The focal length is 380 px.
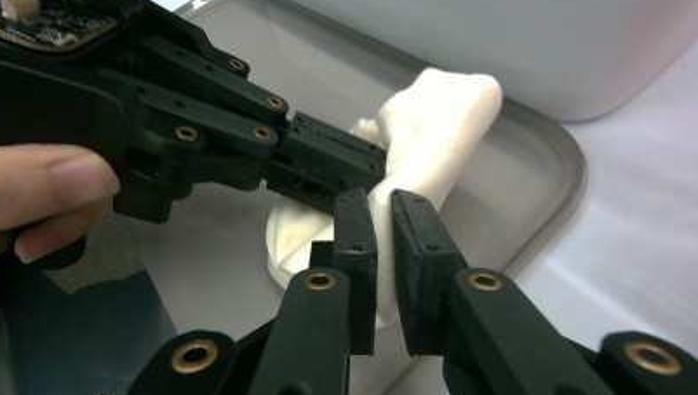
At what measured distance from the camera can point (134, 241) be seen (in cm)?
17.6

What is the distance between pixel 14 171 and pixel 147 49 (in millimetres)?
53

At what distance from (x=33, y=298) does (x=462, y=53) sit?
0.737ft

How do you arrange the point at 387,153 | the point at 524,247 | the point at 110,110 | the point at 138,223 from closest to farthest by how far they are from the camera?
the point at 110,110, the point at 387,153, the point at 524,247, the point at 138,223

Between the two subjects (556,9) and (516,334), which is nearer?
(516,334)

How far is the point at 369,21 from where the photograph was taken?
0.216 metres

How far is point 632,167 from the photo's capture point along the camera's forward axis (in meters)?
0.149

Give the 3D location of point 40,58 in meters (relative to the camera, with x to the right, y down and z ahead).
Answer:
(-0.072, -0.032, 0.086)

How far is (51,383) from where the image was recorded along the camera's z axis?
142 millimetres

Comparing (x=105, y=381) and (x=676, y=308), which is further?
(x=105, y=381)

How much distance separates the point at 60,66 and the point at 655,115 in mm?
211

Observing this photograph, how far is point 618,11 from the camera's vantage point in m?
0.120

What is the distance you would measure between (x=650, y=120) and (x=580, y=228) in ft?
0.213

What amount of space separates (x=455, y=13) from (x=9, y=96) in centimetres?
15.6

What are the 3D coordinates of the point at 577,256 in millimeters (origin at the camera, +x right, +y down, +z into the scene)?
(80, 21, 133)

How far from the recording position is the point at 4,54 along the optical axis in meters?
0.082

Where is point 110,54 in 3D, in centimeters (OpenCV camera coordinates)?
(-6.9, -4.1, 10.8)

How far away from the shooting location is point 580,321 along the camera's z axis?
121mm

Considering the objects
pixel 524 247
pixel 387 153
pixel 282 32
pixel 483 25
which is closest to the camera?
pixel 387 153

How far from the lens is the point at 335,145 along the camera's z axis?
0.381ft

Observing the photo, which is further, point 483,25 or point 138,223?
point 138,223

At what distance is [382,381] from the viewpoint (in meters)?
0.121

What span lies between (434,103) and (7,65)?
0.099 meters
